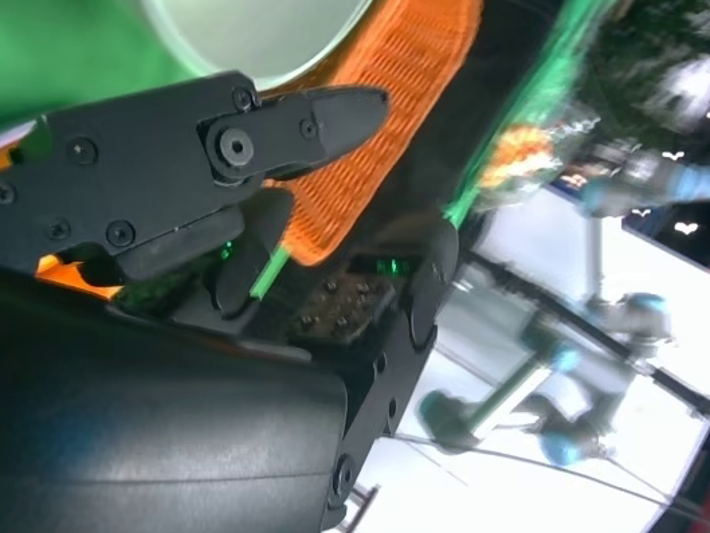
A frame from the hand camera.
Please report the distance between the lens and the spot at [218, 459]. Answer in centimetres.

Estimated at 7.7 centimetres.

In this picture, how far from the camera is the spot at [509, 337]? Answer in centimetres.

Depth: 161.8 centimetres.

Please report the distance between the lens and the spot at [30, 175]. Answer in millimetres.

Depth: 83 millimetres.

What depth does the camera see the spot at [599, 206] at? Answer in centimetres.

About 145.9 centimetres from the camera.

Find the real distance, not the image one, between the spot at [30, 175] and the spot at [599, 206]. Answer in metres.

It's about 1.572 metres.

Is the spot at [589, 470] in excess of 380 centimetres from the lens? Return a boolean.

false

